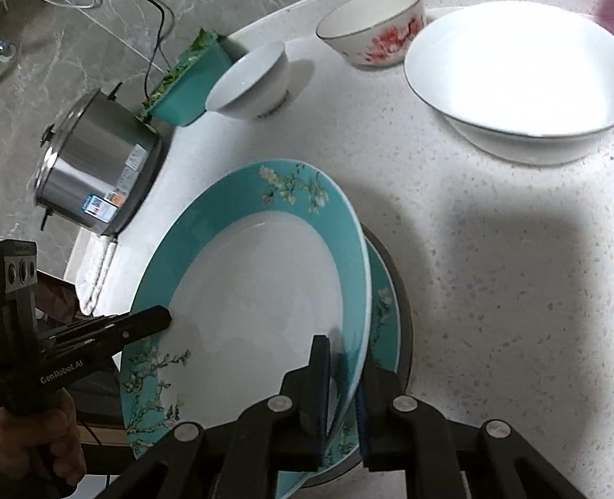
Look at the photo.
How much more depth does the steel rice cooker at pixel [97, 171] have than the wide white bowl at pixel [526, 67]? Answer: The steel rice cooker at pixel [97, 171] sits 24.1 cm further back.
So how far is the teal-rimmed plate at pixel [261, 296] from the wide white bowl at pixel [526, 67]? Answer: Approximately 23.8 cm.
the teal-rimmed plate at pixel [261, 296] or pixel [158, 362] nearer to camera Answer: The teal-rimmed plate at pixel [261, 296], by the look of it.
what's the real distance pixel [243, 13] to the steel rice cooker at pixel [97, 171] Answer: The distance is about 33.6 cm.
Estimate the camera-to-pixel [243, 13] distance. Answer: Roughly 37.6 cm from the viewpoint.
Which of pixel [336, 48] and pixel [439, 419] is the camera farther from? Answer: Pixel [336, 48], it's more distant.
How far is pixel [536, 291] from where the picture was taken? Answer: Approximately 11.6 cm.
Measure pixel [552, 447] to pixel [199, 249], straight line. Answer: approx 24.5 cm
